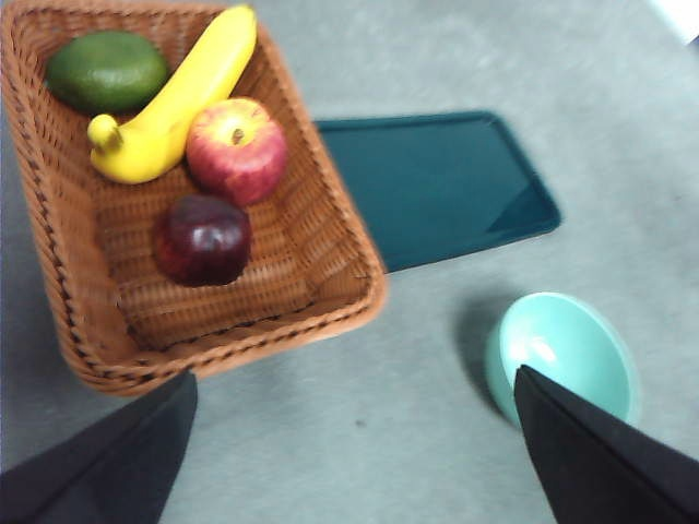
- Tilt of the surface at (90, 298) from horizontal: 68°
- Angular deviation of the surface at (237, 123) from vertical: 77°
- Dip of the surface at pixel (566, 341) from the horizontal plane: 80°
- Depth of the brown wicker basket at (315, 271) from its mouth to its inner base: 5.2 cm
